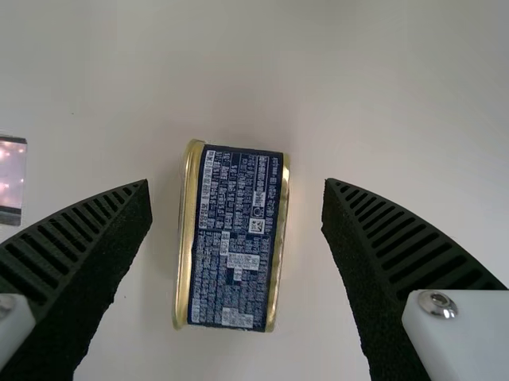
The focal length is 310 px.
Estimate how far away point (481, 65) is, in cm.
18.3
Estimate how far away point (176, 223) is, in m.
0.201
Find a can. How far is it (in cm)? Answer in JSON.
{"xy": [239, 237], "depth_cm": 14.8}
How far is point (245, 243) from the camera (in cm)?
14.8
